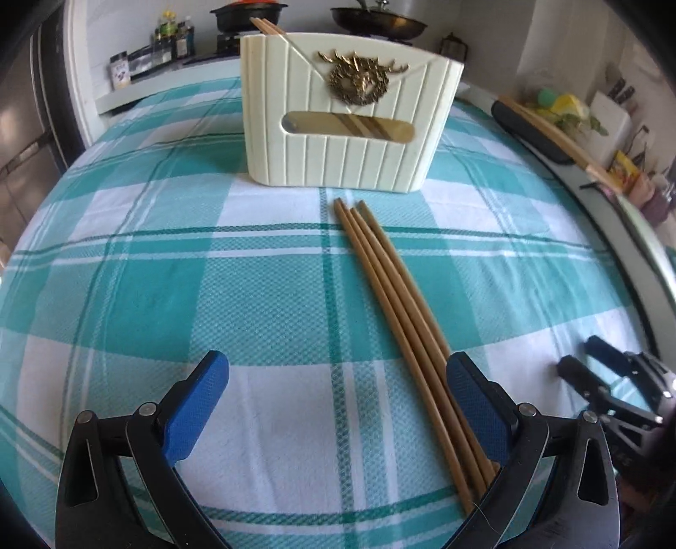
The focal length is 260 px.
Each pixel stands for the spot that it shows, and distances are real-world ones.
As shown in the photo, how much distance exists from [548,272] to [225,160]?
33.6cm

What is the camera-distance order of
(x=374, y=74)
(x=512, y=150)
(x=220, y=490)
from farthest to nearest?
(x=512, y=150), (x=374, y=74), (x=220, y=490)

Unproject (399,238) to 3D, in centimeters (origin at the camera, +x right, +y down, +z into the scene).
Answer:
(4.7, -3.0, 18.5)

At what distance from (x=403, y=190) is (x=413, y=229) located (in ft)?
0.15

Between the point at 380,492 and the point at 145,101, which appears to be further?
the point at 145,101

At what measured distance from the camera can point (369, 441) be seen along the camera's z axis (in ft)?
0.35

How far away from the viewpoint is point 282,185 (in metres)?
0.20

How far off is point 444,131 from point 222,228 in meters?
0.37

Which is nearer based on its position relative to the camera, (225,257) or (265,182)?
(225,257)

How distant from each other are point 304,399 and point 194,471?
6.9 cm

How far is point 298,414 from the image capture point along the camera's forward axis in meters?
0.11

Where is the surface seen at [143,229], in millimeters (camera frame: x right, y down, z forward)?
(-156, -40, 166)

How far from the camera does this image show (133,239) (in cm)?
15.8

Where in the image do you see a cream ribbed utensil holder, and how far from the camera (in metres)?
(350, 122), 0.163 metres

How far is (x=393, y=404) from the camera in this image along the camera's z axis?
117mm

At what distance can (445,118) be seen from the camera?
0.529ft

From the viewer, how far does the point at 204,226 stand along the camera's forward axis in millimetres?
173

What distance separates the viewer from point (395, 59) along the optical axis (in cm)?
11.9
